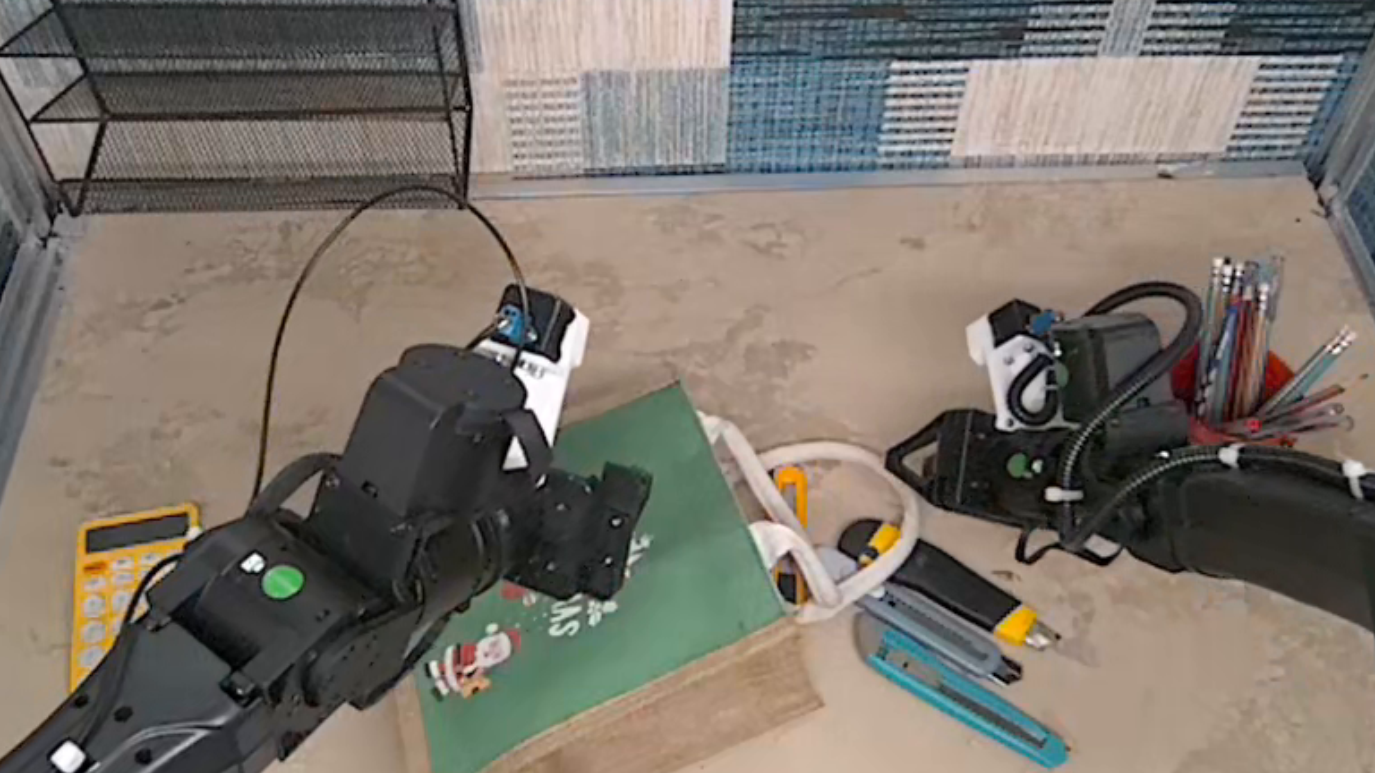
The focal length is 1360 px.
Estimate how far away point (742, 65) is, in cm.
118.4
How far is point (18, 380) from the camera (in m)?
1.13
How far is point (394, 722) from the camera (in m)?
0.83
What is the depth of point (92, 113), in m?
1.17
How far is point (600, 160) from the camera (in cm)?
125.3
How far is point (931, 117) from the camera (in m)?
1.23
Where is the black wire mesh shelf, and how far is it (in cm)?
(179, 4), 111.4 cm
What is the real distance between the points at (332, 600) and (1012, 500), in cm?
49.9
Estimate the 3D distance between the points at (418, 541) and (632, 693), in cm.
29.5
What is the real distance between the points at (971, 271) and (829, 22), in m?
0.25
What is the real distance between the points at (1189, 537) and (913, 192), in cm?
58.9
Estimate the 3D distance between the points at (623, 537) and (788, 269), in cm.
54.0
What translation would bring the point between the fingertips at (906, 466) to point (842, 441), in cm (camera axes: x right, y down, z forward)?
-3.6, -1.2, 7.0
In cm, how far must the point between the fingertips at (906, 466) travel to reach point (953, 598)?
9.8
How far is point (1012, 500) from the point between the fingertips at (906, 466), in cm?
11.9
